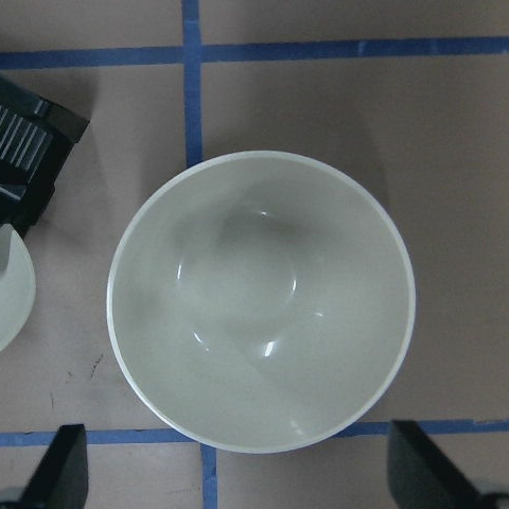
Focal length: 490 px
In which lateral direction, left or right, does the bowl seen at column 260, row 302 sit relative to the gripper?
right
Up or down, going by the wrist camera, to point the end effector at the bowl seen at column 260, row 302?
up
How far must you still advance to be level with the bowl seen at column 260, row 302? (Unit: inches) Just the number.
6.0
